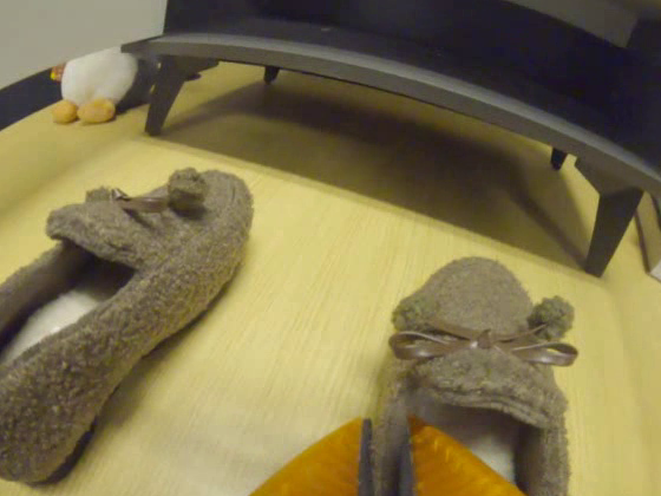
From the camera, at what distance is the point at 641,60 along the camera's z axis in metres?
0.258

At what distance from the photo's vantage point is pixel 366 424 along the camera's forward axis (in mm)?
136

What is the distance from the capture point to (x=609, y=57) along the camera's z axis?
33.3cm

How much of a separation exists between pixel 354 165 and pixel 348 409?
278 mm

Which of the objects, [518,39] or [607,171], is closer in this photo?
[607,171]

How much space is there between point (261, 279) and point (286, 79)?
49.2 centimetres

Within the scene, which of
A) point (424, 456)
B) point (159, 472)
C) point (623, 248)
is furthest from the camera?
point (623, 248)

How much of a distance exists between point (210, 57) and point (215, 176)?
15.3cm

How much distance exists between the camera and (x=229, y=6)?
35.2 cm

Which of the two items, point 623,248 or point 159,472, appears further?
point 623,248

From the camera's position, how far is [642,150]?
0.805 feet

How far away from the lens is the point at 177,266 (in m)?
0.168

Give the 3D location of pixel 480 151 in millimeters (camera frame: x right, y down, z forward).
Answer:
(202, -154, 475)

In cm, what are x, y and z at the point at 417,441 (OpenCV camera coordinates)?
(3.0, 7.9, 11.8)

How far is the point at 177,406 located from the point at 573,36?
583mm

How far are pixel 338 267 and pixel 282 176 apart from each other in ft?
0.443

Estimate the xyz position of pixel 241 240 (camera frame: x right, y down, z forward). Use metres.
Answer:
(-0.051, -0.005, 0.213)

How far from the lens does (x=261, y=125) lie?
1.411ft

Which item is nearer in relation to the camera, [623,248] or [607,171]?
[607,171]

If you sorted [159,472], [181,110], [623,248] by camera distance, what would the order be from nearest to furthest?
[159,472]
[623,248]
[181,110]

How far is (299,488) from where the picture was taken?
91 millimetres

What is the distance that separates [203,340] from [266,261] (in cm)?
7.9

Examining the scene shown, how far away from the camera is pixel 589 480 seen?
142 mm
